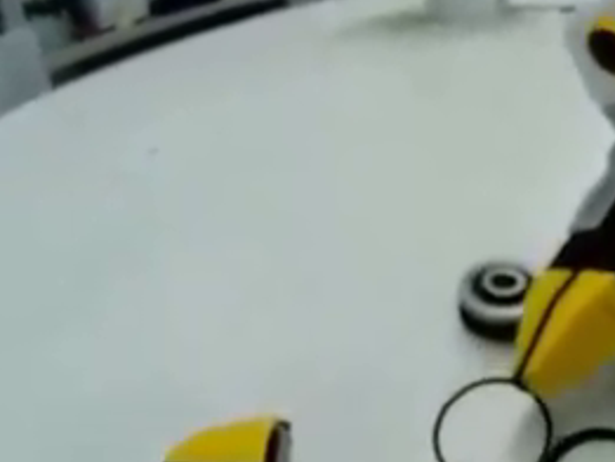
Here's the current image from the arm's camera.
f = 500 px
depth of the point at 415,326: 0.231 metres.
depth of the point at 161,107: 0.635 metres.
depth of the point at 375,104: 0.499 metres.
depth of the point at 203,152: 0.467 metres.
depth of the point at 550,232: 0.267 metres.
depth of the point at 335,225: 0.320 metres.
